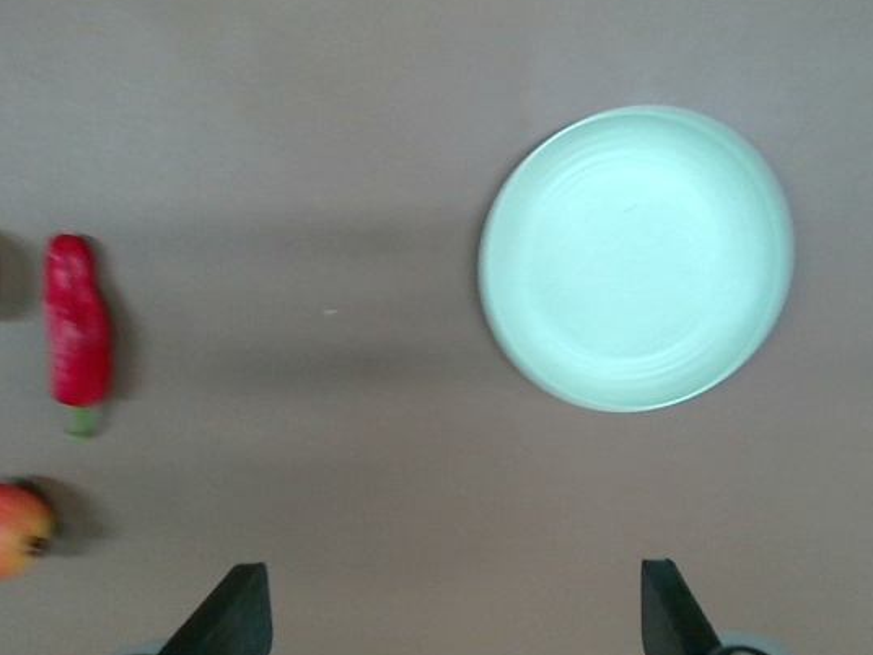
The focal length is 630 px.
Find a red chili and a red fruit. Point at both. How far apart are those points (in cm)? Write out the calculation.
Red chili: at (80, 334), depth ≈ 49.1 cm
Red fruit: at (5, 530), depth ≈ 50.6 cm
Offset in the image plane ≈ 17.4 cm
Depth offset = 50.6 - 49.1 = 1.5 cm
Distance = √(offset in the image plane² + depth offset²) = √(17.4² + 1.5²) = 17.5 cm
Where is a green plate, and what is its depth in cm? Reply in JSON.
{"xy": [637, 258], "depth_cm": 48.6}
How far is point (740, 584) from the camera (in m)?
0.557
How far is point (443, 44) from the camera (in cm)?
45.8
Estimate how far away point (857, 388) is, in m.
0.510
